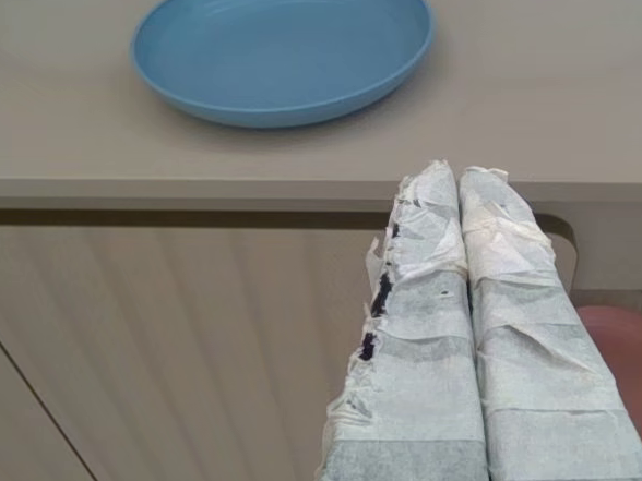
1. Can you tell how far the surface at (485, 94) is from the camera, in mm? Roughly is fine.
451 millimetres
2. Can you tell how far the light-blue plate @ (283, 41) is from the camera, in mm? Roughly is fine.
507 millimetres
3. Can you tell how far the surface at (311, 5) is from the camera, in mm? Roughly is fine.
535 millimetres
